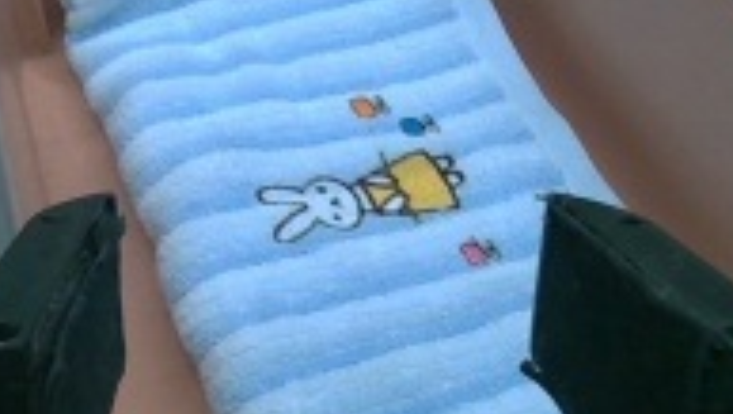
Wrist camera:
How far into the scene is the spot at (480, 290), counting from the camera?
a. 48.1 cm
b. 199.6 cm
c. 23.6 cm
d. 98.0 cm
c
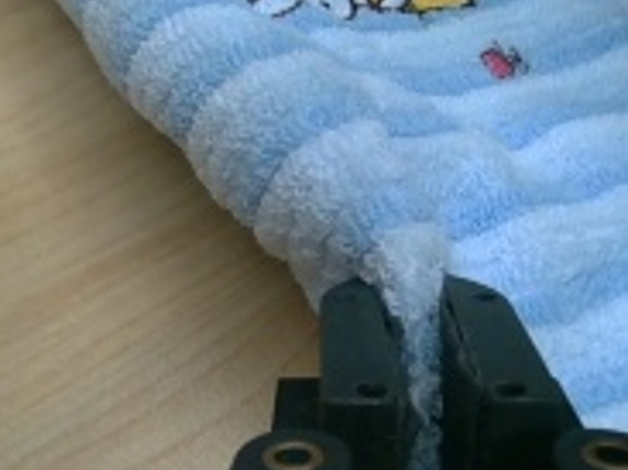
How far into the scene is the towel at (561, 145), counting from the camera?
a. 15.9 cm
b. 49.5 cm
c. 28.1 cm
a
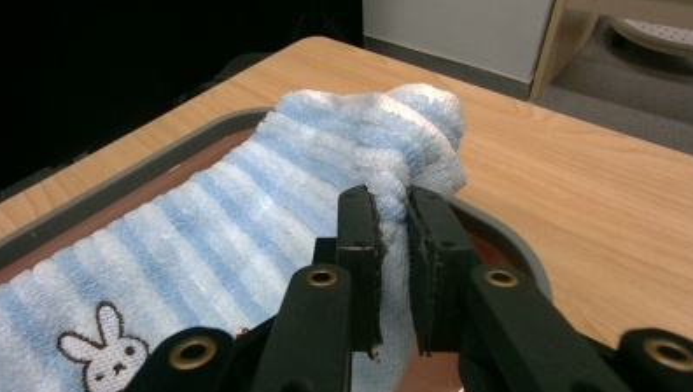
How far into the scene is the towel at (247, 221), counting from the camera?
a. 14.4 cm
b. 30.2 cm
a
